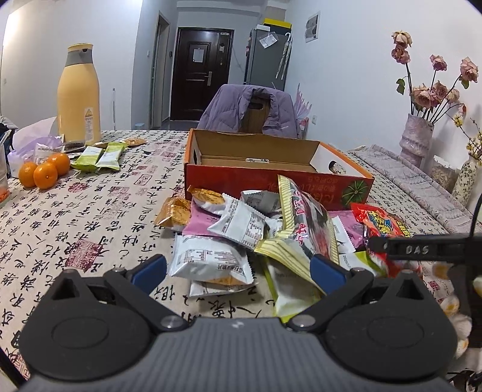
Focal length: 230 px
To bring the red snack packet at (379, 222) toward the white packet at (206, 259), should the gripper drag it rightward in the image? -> no
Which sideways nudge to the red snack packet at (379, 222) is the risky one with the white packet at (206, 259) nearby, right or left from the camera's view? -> left
